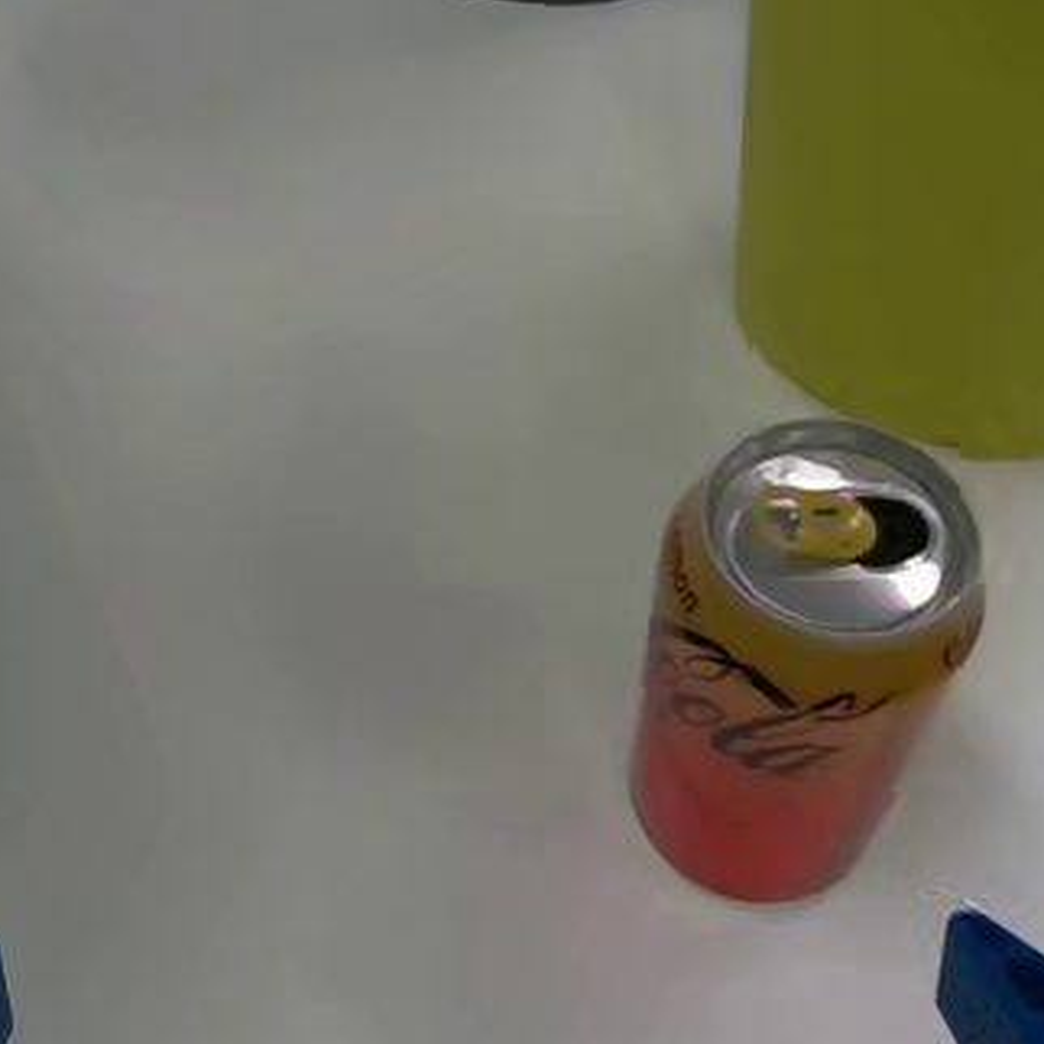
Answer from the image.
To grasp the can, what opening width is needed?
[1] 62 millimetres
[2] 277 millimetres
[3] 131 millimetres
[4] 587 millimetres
[1]
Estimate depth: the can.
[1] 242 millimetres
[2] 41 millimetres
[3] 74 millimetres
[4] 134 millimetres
[1]
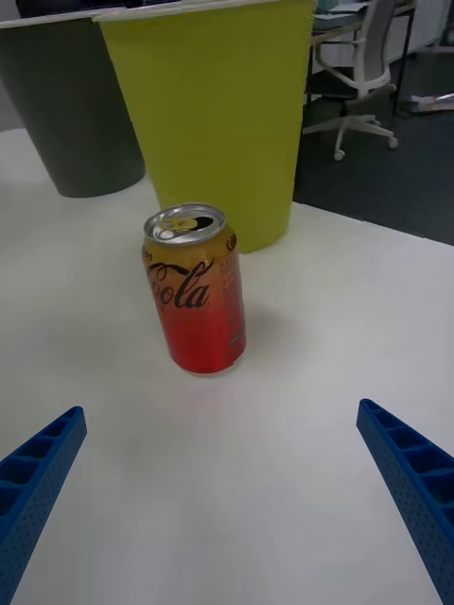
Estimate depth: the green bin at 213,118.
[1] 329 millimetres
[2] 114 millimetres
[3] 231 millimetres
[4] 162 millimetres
[1]
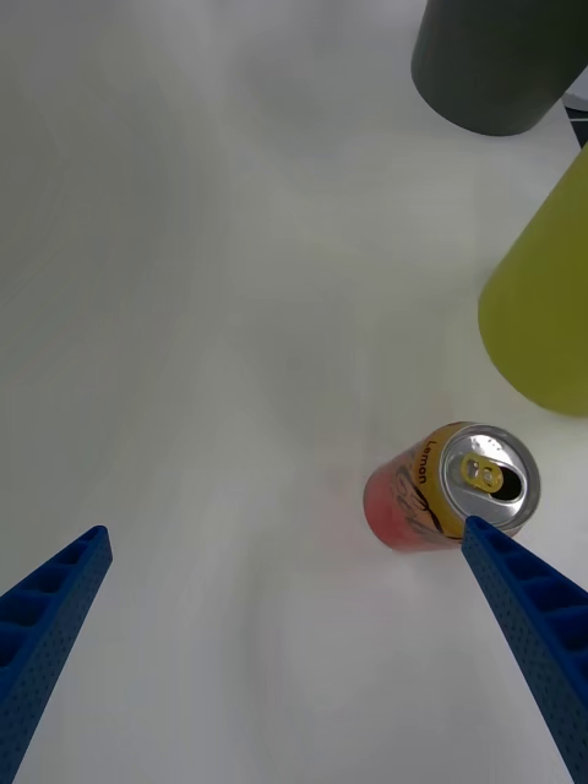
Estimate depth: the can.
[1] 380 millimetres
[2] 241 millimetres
[2]
